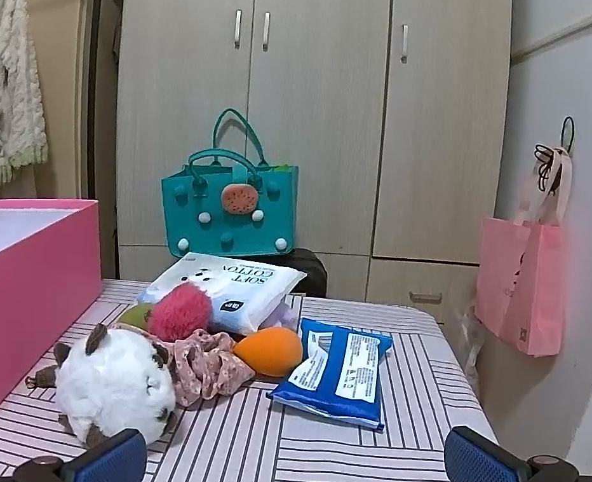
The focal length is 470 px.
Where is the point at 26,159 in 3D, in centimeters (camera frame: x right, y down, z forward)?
(-74.4, -25.6, 116.1)

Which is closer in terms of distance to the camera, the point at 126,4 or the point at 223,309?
the point at 223,309

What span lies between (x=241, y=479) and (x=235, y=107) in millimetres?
1082

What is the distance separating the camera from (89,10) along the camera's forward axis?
4.104ft

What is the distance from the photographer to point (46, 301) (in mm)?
385

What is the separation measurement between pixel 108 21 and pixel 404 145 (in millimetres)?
933

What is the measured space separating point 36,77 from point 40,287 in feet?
3.591

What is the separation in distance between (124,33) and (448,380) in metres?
1.195

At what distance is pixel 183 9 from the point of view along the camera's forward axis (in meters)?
1.142

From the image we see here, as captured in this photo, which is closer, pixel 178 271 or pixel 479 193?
pixel 178 271

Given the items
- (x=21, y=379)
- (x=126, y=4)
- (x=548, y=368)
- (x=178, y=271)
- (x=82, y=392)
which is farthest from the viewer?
(x=126, y=4)

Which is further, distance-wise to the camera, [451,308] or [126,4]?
[451,308]

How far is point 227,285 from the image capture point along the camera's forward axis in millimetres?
432

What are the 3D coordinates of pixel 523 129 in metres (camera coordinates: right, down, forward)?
(0.613, -0.326, 1.166)

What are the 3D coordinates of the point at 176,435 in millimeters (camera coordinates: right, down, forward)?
(-81, 128, 289)

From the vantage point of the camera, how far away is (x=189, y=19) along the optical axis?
3.771ft

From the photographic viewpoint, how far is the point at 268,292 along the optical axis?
423 mm

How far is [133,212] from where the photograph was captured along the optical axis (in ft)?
4.132

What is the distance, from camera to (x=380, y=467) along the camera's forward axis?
0.898 feet

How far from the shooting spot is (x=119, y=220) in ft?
4.143

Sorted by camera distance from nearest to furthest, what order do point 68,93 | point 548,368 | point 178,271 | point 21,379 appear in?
point 21,379 < point 178,271 < point 548,368 < point 68,93

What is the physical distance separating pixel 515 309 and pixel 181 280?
76.2 centimetres

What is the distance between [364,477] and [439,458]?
5.8cm
